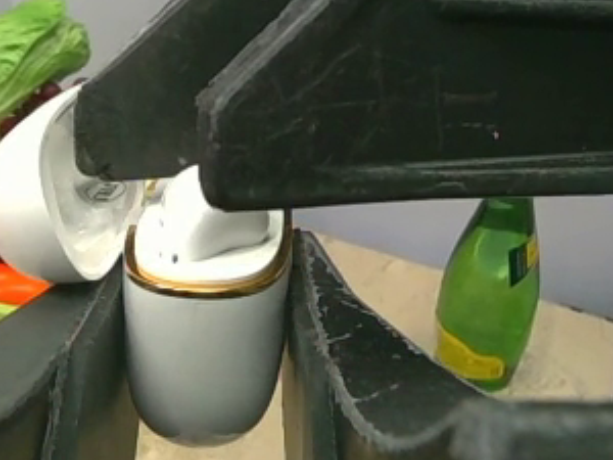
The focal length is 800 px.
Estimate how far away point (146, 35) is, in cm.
12.0
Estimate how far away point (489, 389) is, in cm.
57.2
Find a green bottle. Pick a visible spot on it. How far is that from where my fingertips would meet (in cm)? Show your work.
Where the fingertips would meet: pixel (214, 255), depth ≈ 14.8 cm
Green bottle: pixel (487, 299), depth ≈ 54.7 cm
Forward = object depth - fingertip depth = 54.7 - 14.8 = 39.9 cm
Right of the fingertips ≈ 16.6 cm
Down from the fingertips ≈ 9.7 cm
Total distance = √(forward² + right² + down²) = √(39.9² + 16.6² + 9.7²) = 44.3 cm
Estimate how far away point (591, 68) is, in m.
0.111
